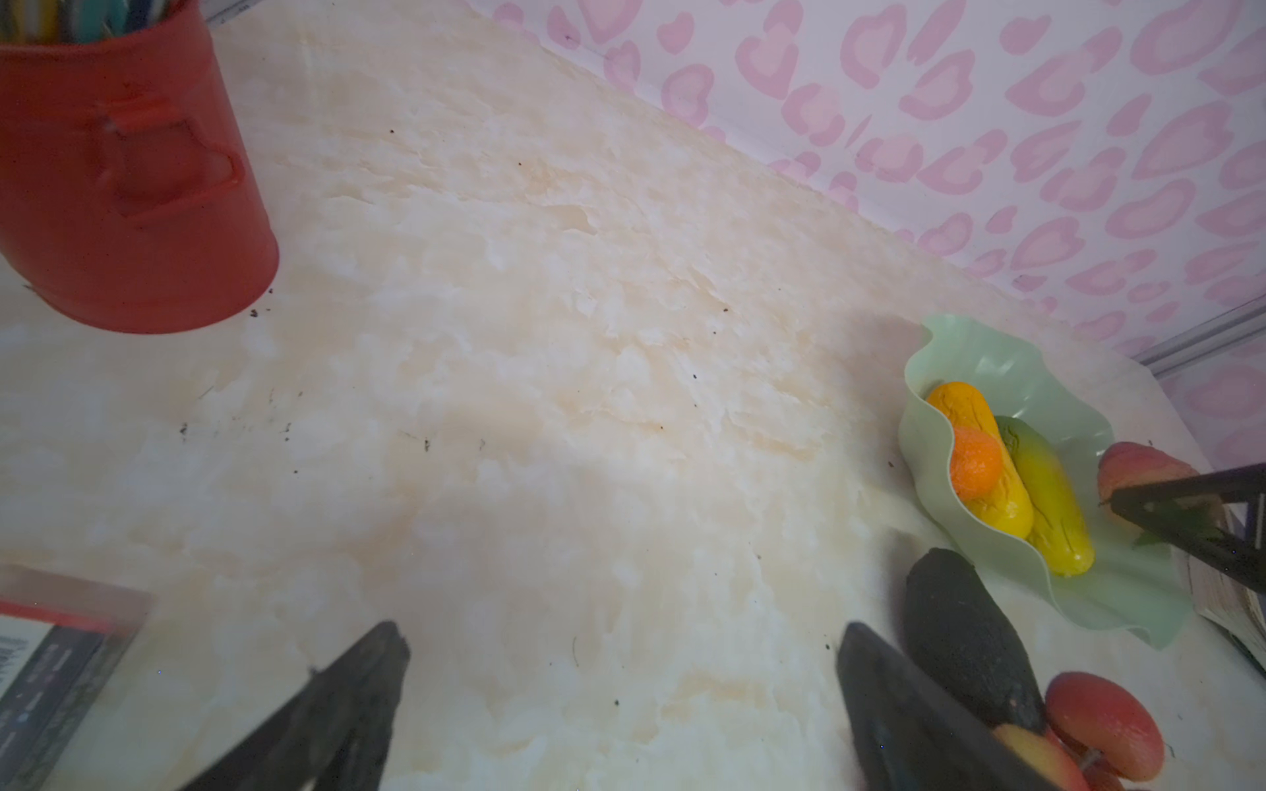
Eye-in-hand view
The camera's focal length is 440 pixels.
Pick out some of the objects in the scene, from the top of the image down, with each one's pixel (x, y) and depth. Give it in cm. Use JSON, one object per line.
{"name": "small orange", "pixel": [976, 463], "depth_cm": 29.2}
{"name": "yellow fruit", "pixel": [1007, 508], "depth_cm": 29.7}
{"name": "yellow fruit", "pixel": [1059, 532], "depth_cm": 29.9}
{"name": "light green bowl", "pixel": [1138, 590], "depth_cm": 28.9}
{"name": "dark green avocado", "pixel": [955, 631], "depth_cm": 22.3}
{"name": "red apple", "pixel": [1087, 710], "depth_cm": 18.7}

